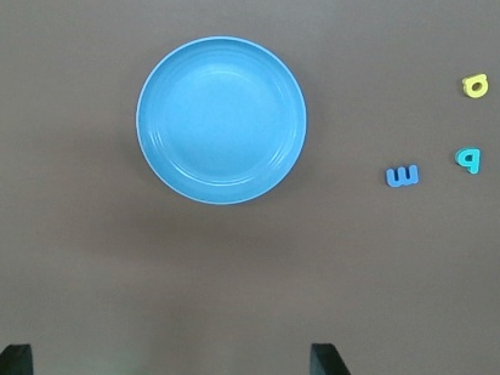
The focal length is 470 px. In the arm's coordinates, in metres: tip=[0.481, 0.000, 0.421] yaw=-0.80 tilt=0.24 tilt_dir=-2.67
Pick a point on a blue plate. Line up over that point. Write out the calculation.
Blue plate: at (221, 113)
Spot straight below the gripper: (218, 117)
Offset right in the image ~ 0.003 m
Offset up in the image ~ 0.005 m
Image right, in the arm's axes = (cos(yaw), sin(yaw)) = (cos(-0.80), sin(-0.80)) = (0.697, -0.717)
Image up, in the arm's axes = (-sin(yaw), cos(yaw)) = (0.717, 0.697)
Move = offset right * image right + offset up * image up = 0.003 * (0.697, -0.717) + 0.005 * (0.717, 0.697) = (0.006, 0.001) m
Goal = tip + move = (0.481, 0.000) + (0.006, 0.001) = (0.487, 0.001) m
Length of the move = sqrt(0.006**2 + 0.001**2) = 0.006 m
Lined up already (within 0.02 m)? 0.006 < 0.02, so yes
